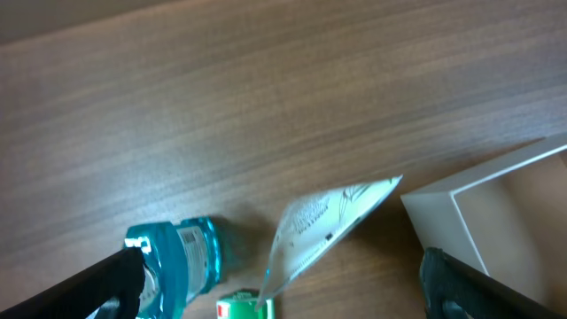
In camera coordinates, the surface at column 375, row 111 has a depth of 33 centimeters.
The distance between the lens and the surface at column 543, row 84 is 33 centimeters.
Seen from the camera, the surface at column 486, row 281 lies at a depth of 7 centimeters.
